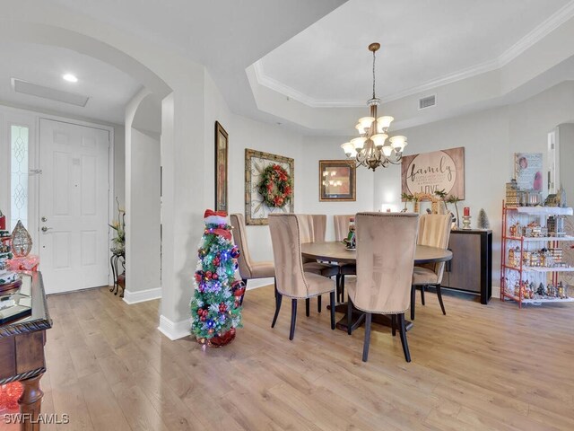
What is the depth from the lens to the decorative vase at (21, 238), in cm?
160.3
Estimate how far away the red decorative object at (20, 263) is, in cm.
156.3
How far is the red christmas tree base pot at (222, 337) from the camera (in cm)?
223.8
